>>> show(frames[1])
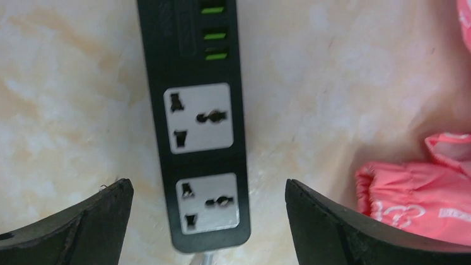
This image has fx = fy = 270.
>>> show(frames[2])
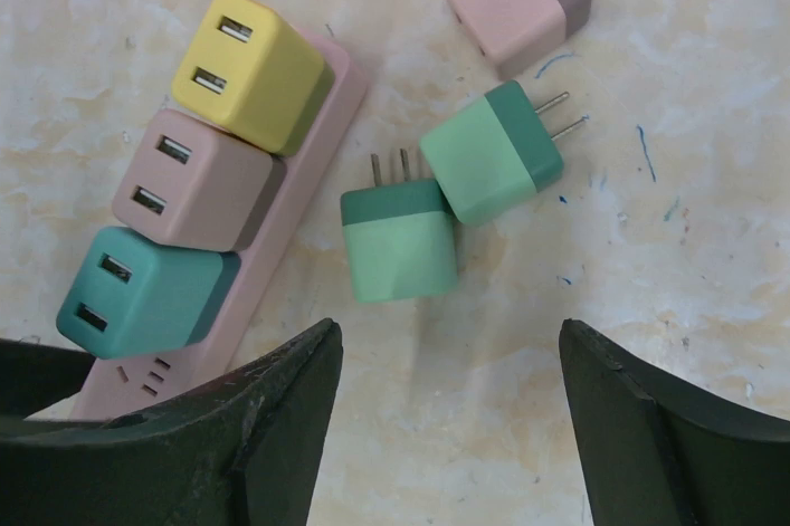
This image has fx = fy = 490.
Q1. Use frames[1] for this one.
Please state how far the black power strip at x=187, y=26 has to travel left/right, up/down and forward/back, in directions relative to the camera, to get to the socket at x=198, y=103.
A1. 0.2 inches right / 1.4 inches down / 0.3 inches forward

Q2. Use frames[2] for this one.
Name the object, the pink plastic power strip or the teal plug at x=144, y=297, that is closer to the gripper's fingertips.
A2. The teal plug

